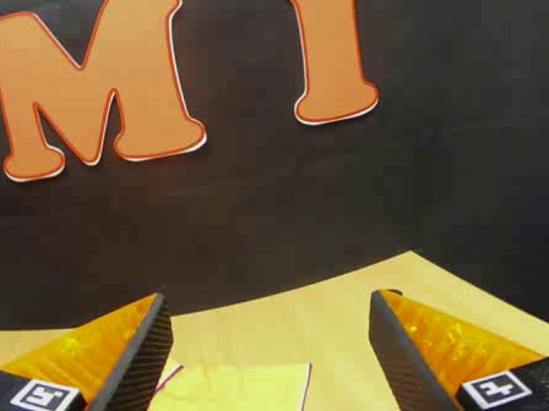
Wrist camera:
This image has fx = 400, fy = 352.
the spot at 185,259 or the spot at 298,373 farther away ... The spot at 185,259
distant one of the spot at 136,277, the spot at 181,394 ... The spot at 136,277
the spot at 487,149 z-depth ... 28 inches
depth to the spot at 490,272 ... 32 inches
